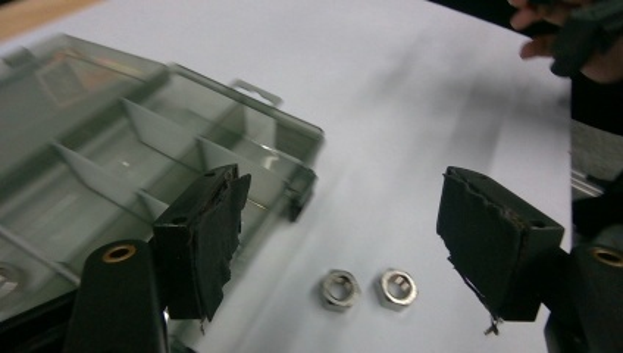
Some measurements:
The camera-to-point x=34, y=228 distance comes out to 18.9 centimetres.
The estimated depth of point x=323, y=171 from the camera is 24.6 centimetres.
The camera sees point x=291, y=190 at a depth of 19.0 centimetres.
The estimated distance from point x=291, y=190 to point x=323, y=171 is 6.1 centimetres.
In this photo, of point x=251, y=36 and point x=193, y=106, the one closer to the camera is point x=193, y=106.
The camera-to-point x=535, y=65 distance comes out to 38.4 centimetres.
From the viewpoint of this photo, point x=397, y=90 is 31.8 centimetres away.
